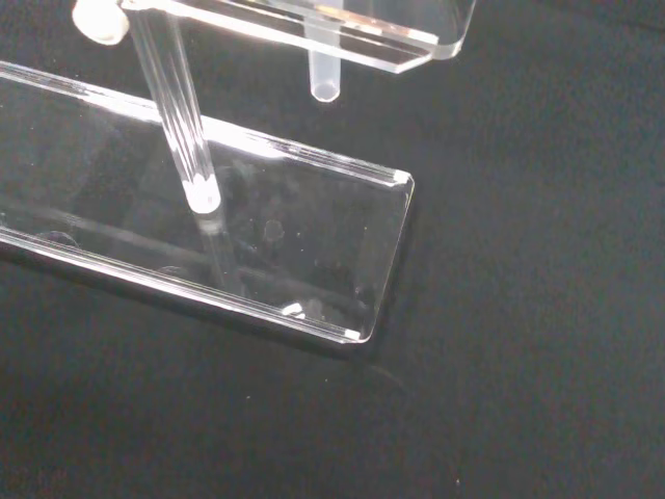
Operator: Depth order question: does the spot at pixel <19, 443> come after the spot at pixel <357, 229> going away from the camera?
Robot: No.
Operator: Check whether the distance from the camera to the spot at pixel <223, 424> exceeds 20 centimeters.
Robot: Yes.
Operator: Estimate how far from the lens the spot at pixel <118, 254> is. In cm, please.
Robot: 31.2 centimeters.
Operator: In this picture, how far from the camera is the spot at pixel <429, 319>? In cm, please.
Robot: 30.7 centimeters.
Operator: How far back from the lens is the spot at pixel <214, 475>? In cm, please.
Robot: 27.2 centimeters.
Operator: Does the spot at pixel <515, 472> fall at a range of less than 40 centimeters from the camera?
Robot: Yes.
